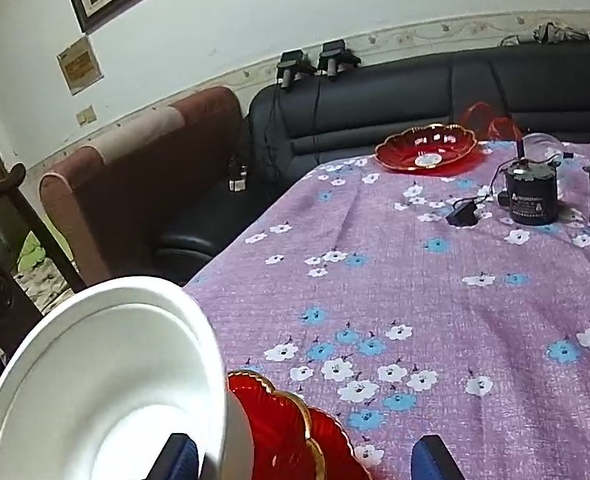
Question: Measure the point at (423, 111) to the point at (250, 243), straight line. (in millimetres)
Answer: 1098 millimetres.

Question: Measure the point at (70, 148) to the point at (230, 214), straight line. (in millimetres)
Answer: 1725 millimetres.

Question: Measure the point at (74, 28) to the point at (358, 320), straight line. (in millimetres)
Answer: 2554 millimetres.

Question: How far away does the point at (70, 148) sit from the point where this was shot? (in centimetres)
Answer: 256.1 centimetres.

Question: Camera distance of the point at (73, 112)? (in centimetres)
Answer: 240.6 centimetres.

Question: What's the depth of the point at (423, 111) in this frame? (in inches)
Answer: 55.9 inches.

